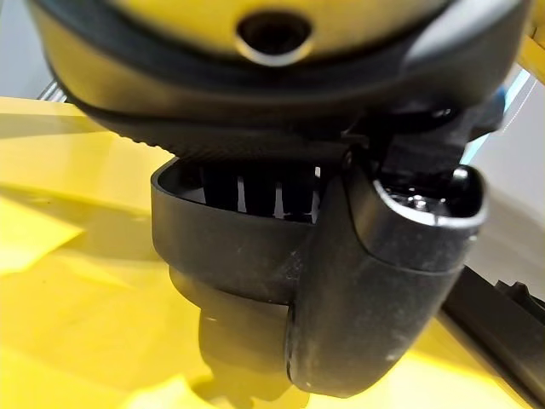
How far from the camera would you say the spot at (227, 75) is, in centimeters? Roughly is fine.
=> Roughly 5 centimeters from the viewpoint.
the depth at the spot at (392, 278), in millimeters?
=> Somewhere near 60 millimeters.
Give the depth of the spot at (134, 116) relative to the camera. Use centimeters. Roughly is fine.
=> I'd estimate 6 centimeters.
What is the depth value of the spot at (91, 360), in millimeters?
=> I'd say 97 millimeters.
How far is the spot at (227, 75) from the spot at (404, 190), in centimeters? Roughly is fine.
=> 5 centimeters
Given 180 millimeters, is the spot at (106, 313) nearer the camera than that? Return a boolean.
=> True
